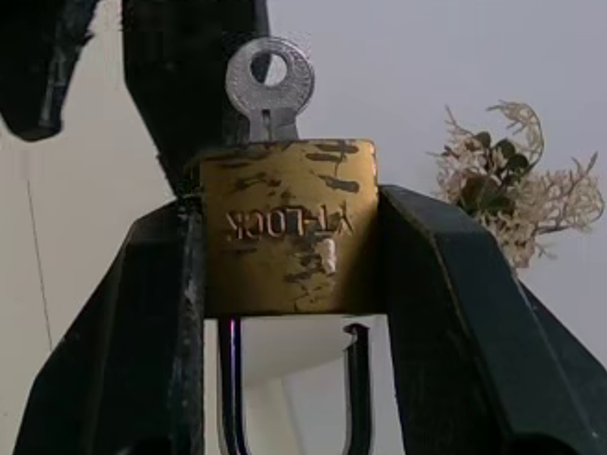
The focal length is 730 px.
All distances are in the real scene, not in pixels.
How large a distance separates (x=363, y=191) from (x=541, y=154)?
23.08 inches

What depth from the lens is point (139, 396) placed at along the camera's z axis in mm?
64

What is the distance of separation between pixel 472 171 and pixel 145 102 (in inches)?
21.52

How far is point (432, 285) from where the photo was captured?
0.079 m

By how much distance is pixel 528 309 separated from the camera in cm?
7.4

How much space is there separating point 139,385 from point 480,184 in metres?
0.604

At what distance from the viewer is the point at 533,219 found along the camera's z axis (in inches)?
25.18

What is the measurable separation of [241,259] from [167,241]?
0.51 inches

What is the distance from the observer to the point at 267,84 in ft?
0.364

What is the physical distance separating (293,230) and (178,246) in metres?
0.017

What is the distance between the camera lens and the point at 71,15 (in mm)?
85

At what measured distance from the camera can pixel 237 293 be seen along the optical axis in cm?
9.3

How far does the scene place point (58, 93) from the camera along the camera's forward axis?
91 mm

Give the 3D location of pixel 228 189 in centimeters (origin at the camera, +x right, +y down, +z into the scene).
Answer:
(-1.0, -0.5, 9.6)

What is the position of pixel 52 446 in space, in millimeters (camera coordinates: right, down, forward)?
(-22, 19, 63)

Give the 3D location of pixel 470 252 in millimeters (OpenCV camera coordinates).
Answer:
(17, 2, 81)

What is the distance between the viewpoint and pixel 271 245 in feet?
0.309

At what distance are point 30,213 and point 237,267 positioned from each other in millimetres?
289
